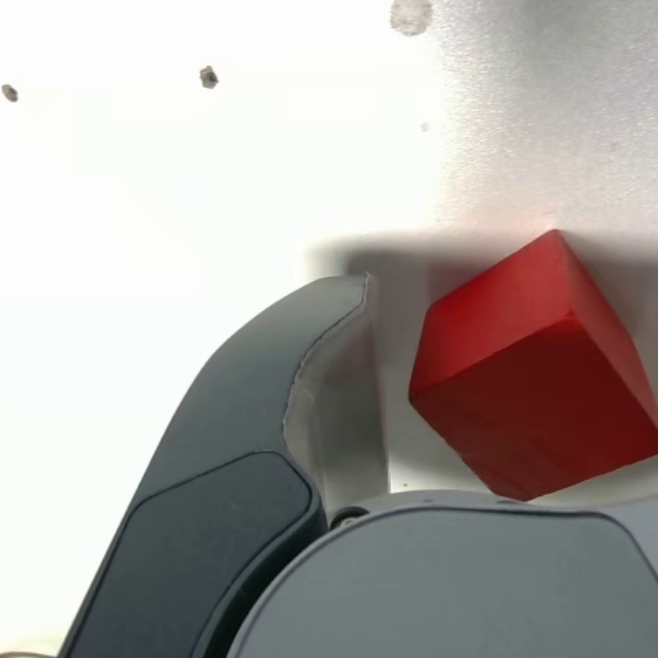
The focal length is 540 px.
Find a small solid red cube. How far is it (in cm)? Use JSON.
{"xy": [531, 380], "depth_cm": 10.6}
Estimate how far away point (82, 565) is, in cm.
27.5
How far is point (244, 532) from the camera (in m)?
0.065
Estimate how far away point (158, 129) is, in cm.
13.6
